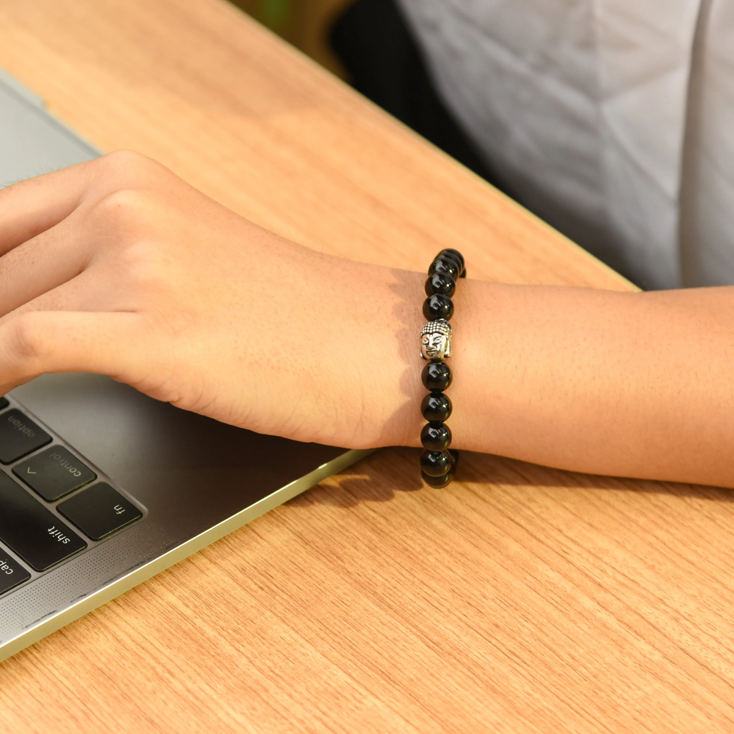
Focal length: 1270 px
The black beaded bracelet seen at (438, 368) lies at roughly 34 centimetres from the camera.
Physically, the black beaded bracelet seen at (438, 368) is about 6 centimetres in length.
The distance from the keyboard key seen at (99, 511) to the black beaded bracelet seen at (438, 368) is 10 centimetres.
